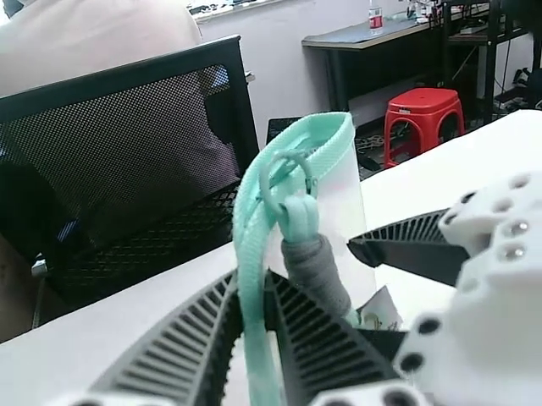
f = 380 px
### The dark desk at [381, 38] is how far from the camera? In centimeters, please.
193.3 cm

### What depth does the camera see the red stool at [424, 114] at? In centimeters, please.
179.4 cm

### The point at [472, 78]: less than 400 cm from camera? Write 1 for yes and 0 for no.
1

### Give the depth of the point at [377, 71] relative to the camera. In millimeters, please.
2436 mm

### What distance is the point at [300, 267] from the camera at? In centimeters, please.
13.0 cm

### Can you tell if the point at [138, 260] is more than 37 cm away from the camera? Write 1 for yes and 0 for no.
1

